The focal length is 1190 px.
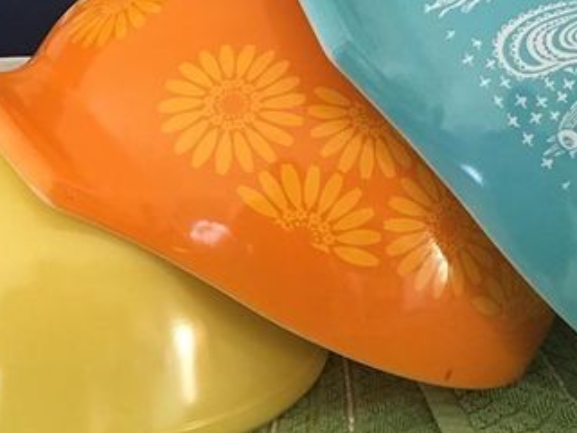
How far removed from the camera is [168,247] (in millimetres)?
498

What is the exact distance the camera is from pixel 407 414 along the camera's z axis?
0.58 meters

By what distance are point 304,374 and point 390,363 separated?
67 millimetres

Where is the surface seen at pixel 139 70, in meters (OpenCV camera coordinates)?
(-0.07, -0.06, 0.52)

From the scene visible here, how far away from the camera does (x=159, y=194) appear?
498 millimetres

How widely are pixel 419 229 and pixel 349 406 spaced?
0.12 meters

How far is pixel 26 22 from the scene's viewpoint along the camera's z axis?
103 centimetres

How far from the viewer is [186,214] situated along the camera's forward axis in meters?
0.50

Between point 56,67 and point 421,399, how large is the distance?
9.4 inches

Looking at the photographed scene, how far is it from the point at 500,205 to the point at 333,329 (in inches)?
3.4

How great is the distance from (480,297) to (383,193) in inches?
2.6

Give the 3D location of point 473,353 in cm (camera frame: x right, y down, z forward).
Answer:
(8, 6, 53)

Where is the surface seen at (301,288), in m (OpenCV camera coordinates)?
(0.01, 0.03, 0.50)

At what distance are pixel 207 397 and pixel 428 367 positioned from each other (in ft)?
0.32

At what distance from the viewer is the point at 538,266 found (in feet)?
1.62

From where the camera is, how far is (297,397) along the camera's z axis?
57 cm

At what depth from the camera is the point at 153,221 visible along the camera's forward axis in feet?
1.63

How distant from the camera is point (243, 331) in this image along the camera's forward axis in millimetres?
532
